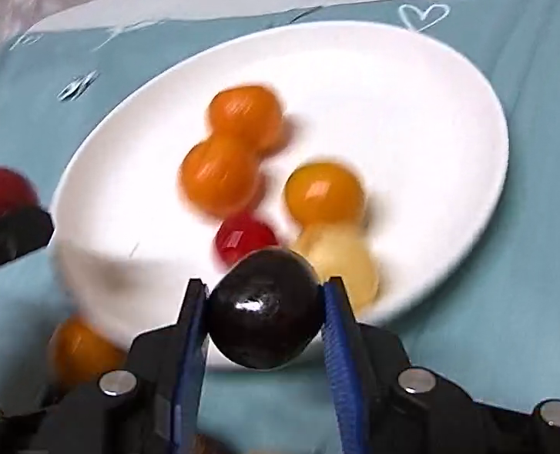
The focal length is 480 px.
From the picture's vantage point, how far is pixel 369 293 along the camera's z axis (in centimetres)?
17.9

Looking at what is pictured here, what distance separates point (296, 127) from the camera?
0.291m

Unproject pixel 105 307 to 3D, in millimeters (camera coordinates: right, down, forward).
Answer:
(-80, 39, 207)

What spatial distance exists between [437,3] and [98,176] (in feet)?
0.982

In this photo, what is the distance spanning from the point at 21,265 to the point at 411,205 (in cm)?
24.4

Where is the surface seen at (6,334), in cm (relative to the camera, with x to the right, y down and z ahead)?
(-16.1, 6.8, 24.4)

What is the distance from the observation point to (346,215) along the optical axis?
0.671ft

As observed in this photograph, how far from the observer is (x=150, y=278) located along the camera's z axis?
0.239m

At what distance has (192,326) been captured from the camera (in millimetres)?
105

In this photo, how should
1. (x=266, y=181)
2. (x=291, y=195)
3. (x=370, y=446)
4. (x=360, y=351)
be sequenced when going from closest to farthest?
(x=370, y=446), (x=360, y=351), (x=291, y=195), (x=266, y=181)

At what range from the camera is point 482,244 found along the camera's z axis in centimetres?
19.9

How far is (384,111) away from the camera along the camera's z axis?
0.273m

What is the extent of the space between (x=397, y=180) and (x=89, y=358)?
173mm

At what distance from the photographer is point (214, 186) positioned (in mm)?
234

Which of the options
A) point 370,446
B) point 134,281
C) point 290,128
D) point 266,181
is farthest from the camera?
point 290,128

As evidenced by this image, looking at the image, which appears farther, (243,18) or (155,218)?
(243,18)

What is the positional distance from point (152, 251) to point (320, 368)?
0.388 feet

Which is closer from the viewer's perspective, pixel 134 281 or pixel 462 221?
pixel 462 221

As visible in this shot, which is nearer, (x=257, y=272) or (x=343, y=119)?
(x=257, y=272)

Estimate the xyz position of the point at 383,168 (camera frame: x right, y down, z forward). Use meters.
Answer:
(0.056, -0.031, 0.250)

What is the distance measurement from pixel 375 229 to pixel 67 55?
1.529ft

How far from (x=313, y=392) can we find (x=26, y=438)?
5.07 inches

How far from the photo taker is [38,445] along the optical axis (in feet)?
0.219
